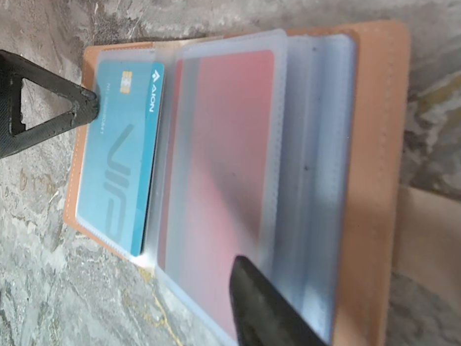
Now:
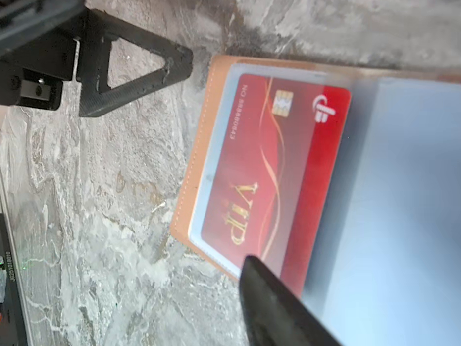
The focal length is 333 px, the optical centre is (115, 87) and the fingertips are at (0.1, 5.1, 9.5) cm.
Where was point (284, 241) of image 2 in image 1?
[139, 205]
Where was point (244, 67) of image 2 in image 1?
[105, 54]
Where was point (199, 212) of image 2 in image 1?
[82, 195]
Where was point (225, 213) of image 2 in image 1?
[100, 191]
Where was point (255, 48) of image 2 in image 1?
[114, 33]
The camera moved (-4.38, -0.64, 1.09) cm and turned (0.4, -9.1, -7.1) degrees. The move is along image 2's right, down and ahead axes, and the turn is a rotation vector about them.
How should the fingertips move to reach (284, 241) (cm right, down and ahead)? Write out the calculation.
In image 1: (139, 205)
Lens distortion: small
Corrected for the turn = (139, 205) rotated by (-0.4, 9.1, 7.1) degrees = (178, 216)
Parallax in x = 178 - 284 = -106 px
Pixels from centre = 178 - 115 = 63 px
Depth = (focal length × move right - pixels from centre × move ahead) / parallax = (333 × (-4.38) - 63 × 1.09) / (-106) = (-1458.54 - 68.67) / (-106) = -1527.21 / (-106) = 14.4 cm
Right of the camera ≈ 7.4 cm
Down from the camera ≈ 6.2 cm
From the fingertips = (right, down, depth) - fingertips = (7.4, 6.2, 14.4) - (0.1, 5.1, 9.5) = (7.3, 1.1, 4.9) cm
Between the fingers? no
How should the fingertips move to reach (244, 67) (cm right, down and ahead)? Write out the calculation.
In image 1: (105, 54)
Lens distortion: small
Corrected for the turn = (105, 54) rotated by (-0.4, 9.1, 7.1) degrees = (162, 58)
Parallax in x = 162 - 244 = -82 px
Pixels from centre = 162 - 115 = 47 px
Depth = (focal length × move right - pixels from centre × move ahead) / parallax = (333 × (-4.38) - 47 × 1.09) / (-82) = (-1458.54 - 51.23) / (-82) = -1509.77 / (-82) = 18.4 cm
Right of the camera = (x - centre x) × depth / focal length = (244 - 115) × 18.4 / 333 = 7.1 cm
Down from the camera = (y - centre y) × depth / focal length = (67 - 87) × 18.4 / 333 = -1.1 cm
From the fingertips = (right, down, depth) - fingertips = (7.1, -1.1, 18.4) - (0.1, 5.1, 9.5) = (7.0, -6.2, 8.9) cm
Between the fingers? no
